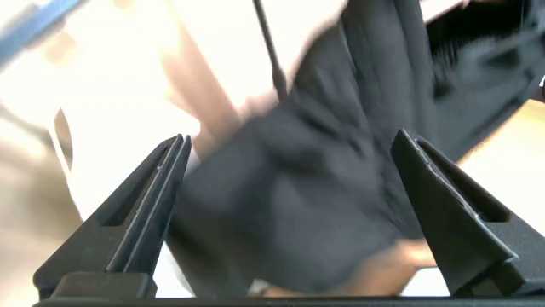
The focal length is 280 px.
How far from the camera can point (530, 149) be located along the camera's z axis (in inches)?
48.78

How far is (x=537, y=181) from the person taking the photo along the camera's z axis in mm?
1169

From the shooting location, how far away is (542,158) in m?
1.209

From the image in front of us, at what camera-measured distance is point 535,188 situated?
3.800 ft

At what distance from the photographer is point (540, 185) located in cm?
116.0

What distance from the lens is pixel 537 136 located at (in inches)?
49.70
